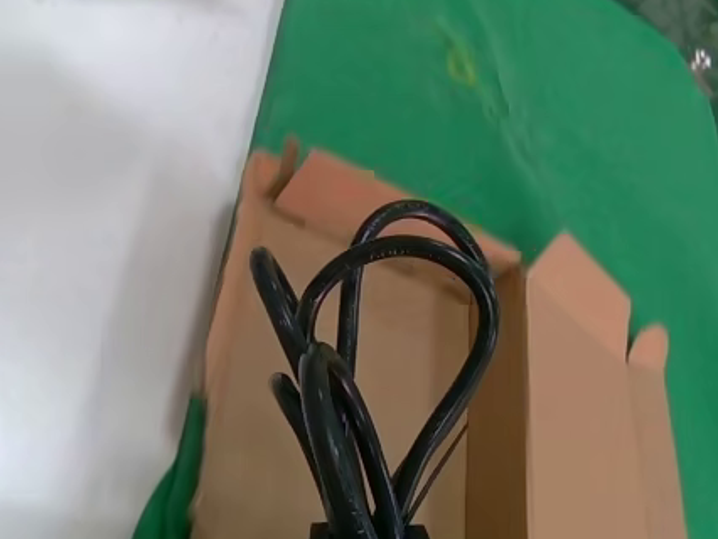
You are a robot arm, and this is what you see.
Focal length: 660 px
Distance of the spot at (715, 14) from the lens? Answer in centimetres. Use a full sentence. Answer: The estimated depth of the spot at (715, 14) from the camera is 373.3 centimetres.
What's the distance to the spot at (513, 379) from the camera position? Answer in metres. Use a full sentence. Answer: The depth of the spot at (513, 379) is 0.433 metres.
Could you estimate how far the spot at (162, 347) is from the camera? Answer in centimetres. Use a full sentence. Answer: The distance between the lens and the spot at (162, 347) is 35.7 centimetres.
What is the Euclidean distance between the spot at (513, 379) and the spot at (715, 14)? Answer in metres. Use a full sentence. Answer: The 3D distance between the spot at (513, 379) and the spot at (715, 14) comes to 4.040 metres.
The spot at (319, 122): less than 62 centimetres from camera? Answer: Yep.
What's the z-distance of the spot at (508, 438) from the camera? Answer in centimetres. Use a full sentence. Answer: The z-distance from the camera to the spot at (508, 438) is 41.4 centimetres.
